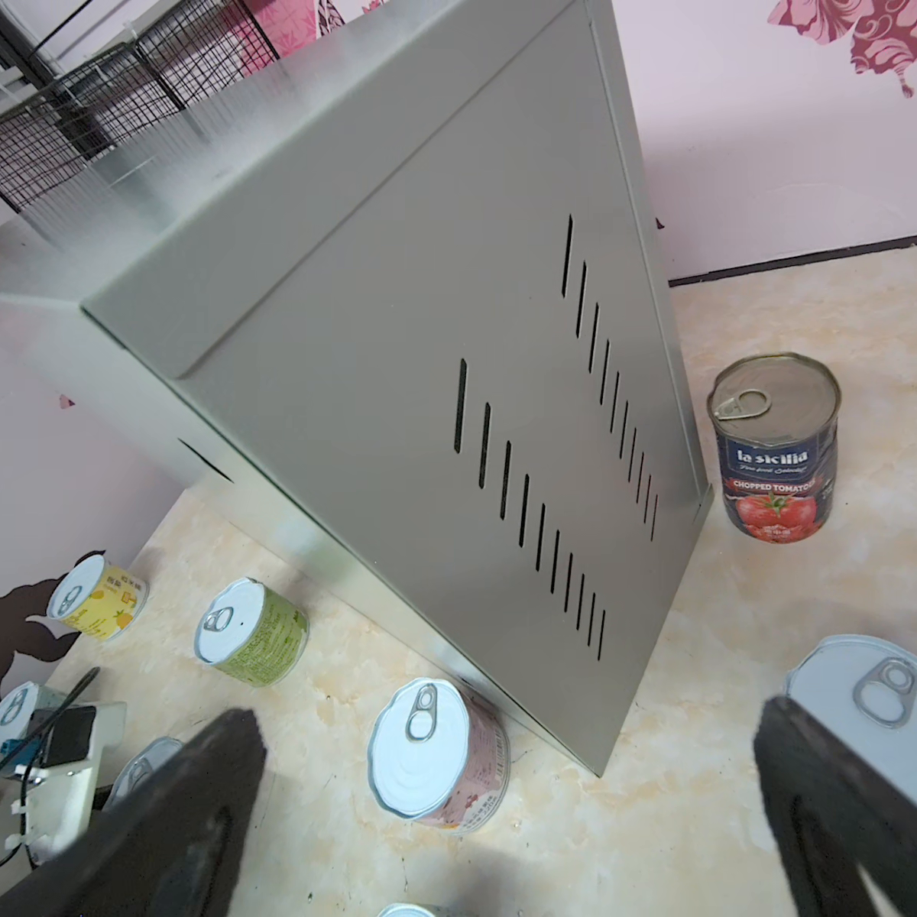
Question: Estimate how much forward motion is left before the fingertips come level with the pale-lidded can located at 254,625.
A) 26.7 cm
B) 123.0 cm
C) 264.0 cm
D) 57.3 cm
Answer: A) 26.7 cm

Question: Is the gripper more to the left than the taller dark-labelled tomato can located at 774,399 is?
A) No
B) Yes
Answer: B) Yes

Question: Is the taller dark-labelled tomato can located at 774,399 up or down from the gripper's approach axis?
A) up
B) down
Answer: B) down

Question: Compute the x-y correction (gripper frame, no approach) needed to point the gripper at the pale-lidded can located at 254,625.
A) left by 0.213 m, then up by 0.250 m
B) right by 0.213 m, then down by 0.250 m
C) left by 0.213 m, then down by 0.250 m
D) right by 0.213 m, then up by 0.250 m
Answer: C) left by 0.213 m, then down by 0.250 m

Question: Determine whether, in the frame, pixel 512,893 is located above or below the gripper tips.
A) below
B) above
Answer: A) below

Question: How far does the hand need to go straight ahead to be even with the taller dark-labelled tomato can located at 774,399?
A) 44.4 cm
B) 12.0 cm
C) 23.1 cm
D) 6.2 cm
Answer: C) 23.1 cm

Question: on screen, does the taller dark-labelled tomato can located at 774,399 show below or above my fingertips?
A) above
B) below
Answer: A) above

